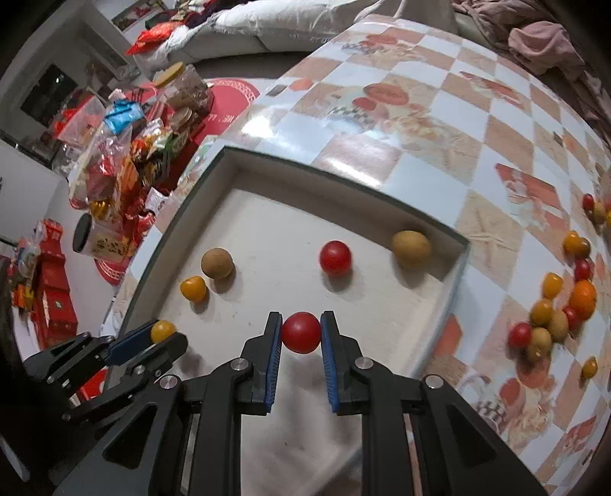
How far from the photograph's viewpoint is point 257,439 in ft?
0.462

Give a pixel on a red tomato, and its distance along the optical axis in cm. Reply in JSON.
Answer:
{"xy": [301, 332], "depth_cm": 10.7}

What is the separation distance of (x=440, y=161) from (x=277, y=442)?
0.265 metres

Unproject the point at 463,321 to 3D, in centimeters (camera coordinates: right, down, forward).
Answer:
(11.7, 4.4, 13.4)

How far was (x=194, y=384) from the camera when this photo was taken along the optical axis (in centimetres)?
6.8

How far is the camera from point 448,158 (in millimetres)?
164

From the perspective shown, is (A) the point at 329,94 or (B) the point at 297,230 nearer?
(B) the point at 297,230

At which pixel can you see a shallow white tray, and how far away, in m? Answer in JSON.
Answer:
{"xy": [455, 275], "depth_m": 0.122}

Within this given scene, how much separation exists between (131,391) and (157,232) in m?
0.189

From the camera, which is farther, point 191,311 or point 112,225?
point 112,225

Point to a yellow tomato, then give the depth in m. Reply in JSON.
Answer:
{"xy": [162, 330], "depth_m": 0.146}

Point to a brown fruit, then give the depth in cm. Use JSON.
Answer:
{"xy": [217, 262], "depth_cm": 16.6}

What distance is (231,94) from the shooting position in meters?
0.570

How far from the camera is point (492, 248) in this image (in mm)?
138

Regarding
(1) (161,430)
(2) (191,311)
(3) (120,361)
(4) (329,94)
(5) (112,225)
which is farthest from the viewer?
(5) (112,225)

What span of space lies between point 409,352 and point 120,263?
64.4 cm

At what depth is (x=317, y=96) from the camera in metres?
0.218

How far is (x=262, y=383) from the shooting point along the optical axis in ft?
0.230

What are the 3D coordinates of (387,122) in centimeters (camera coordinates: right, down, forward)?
(8.5, -13.3, 18.7)

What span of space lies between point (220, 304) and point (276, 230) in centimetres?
7.5

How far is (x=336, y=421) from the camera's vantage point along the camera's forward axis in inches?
5.28
